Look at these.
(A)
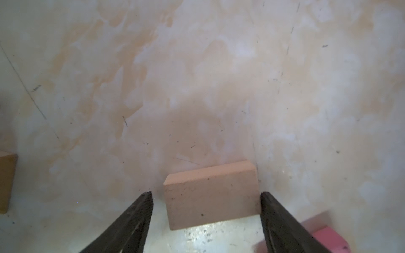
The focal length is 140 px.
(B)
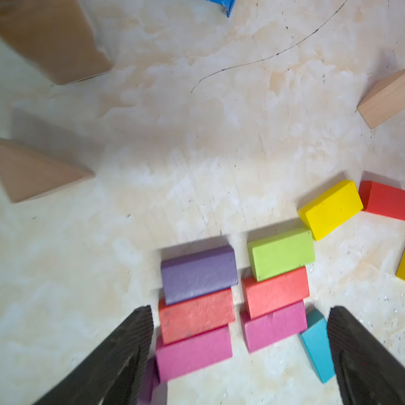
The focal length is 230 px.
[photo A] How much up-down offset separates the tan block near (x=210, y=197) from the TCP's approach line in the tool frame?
0.6 in up.

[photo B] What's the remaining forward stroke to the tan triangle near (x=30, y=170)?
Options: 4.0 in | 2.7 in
2.7 in

